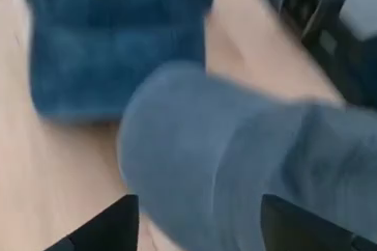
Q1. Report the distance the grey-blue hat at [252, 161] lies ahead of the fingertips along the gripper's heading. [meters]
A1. 0.098 meters.

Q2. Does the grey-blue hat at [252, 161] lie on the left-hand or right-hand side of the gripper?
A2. Right.

